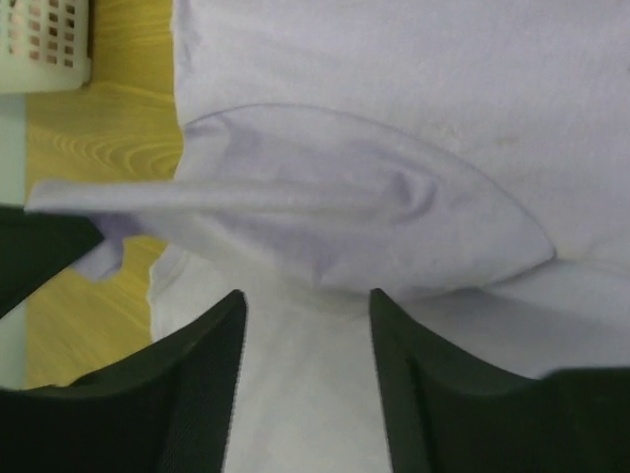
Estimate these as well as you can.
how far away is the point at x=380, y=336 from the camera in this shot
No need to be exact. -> approx. 12 cm
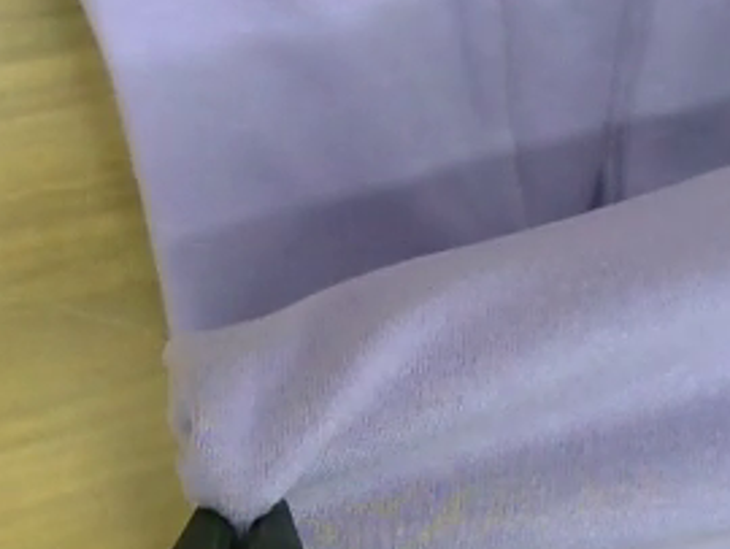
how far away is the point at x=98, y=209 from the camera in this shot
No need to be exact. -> approx. 24 cm
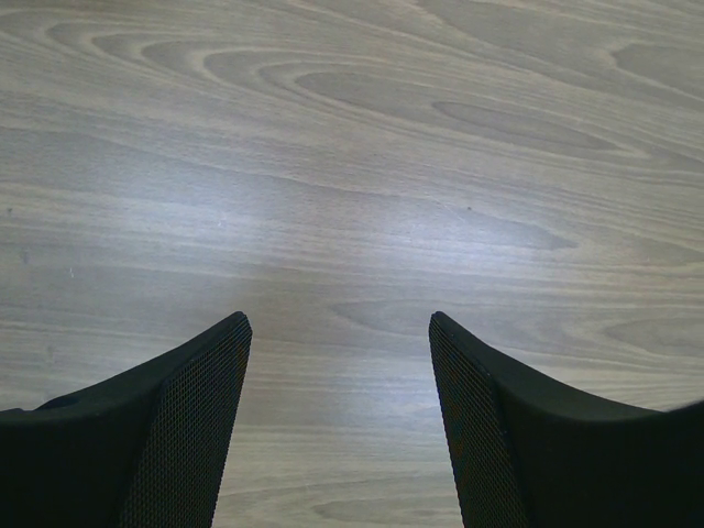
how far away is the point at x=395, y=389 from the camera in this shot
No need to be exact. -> approx. 30 cm
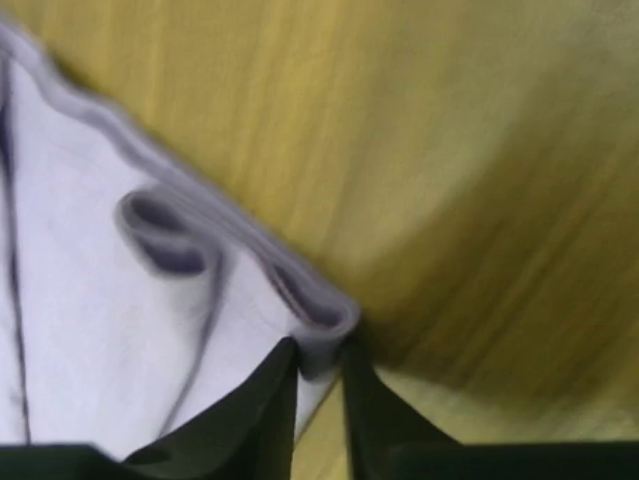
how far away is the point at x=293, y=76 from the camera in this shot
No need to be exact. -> approx. 13 cm
